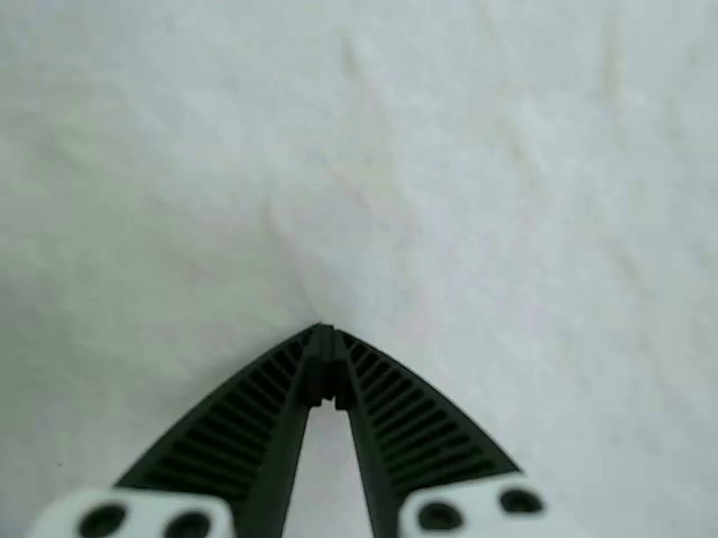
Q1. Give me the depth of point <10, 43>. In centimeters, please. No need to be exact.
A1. 11

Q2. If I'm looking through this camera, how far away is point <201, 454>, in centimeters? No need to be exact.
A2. 9

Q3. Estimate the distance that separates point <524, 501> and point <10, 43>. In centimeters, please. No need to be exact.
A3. 14

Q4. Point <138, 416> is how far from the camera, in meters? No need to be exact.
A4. 0.13

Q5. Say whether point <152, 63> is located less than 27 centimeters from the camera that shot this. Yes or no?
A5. Yes

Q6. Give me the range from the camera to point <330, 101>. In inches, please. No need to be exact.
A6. 5

